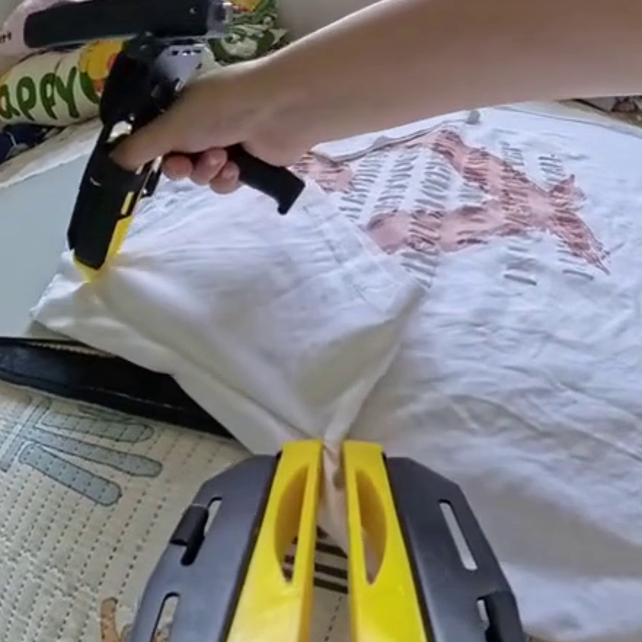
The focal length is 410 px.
range to pixel <140, 406> (cm) = 30.5
range to pixel <527, 612> (cm) = 16.1
range to pixel <632, 275> (cm) = 31.1
